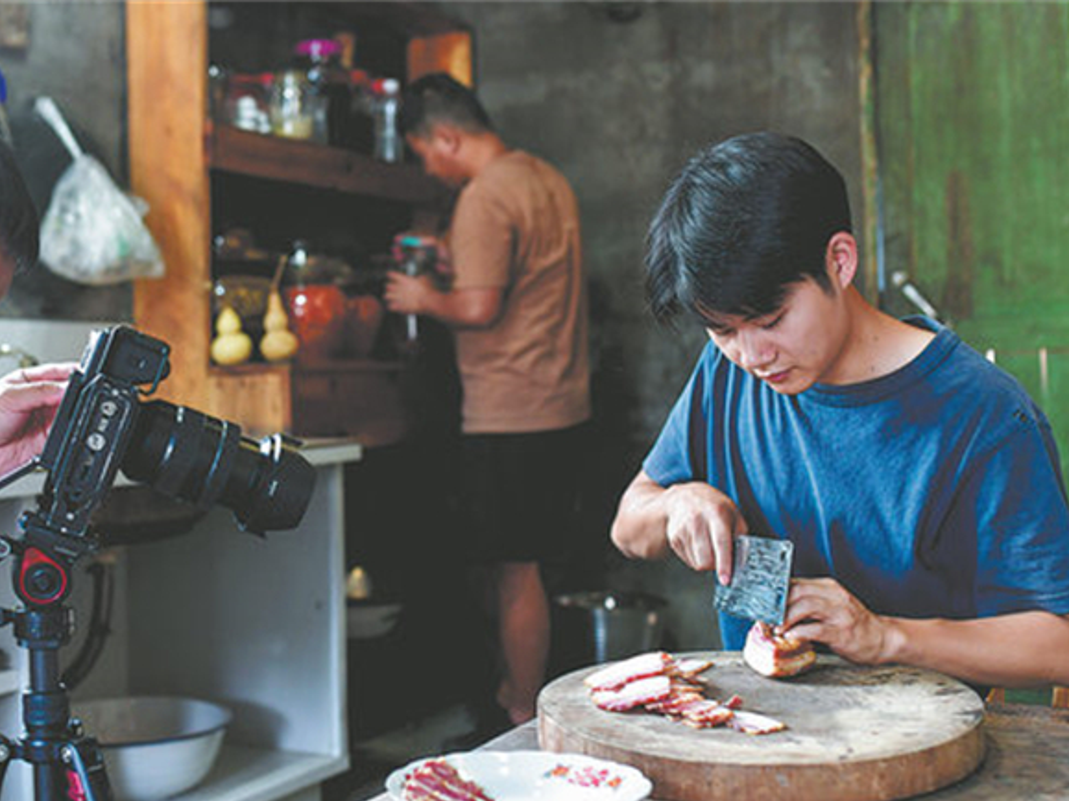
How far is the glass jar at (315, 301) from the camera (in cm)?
351.6
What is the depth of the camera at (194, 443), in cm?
133.2
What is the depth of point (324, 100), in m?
3.727
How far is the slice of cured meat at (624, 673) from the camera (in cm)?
137.6
